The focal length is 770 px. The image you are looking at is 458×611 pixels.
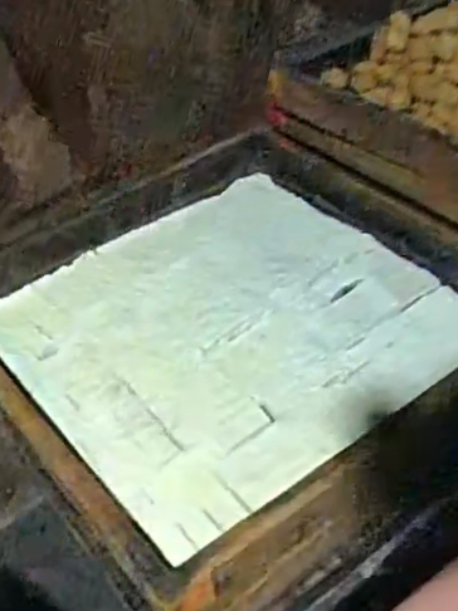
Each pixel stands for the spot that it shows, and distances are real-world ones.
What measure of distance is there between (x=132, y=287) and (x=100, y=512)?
1.199ft

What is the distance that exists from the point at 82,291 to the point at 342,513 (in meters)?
0.47

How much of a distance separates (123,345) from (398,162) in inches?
17.41

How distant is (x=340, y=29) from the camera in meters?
1.20

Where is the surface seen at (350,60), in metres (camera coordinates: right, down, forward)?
(0.209, -0.421, 1.318)

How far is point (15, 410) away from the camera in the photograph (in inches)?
34.77

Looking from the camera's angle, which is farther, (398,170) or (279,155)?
(279,155)

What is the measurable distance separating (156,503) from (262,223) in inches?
19.62

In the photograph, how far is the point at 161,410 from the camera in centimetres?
88.6

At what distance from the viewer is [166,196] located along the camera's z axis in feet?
4.18

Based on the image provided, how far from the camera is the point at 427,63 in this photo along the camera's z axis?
1.14 metres

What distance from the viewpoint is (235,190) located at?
120.8 centimetres

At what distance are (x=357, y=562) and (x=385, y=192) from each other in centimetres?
50.5

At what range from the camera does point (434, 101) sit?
1078 millimetres

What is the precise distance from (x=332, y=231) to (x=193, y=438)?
0.40 metres

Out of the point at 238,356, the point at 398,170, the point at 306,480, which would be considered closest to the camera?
the point at 306,480

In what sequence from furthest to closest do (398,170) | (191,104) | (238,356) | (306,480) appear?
1. (191,104)
2. (398,170)
3. (238,356)
4. (306,480)

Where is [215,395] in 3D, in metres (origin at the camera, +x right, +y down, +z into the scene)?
(-0.016, 0.105, 0.899)

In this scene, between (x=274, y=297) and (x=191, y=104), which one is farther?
(x=191, y=104)

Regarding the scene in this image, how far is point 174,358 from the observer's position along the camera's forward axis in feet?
3.12

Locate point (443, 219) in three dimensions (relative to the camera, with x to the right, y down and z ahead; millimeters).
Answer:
(288, -116, 1030)

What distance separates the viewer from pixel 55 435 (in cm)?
86.1

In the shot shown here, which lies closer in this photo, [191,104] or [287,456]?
[287,456]
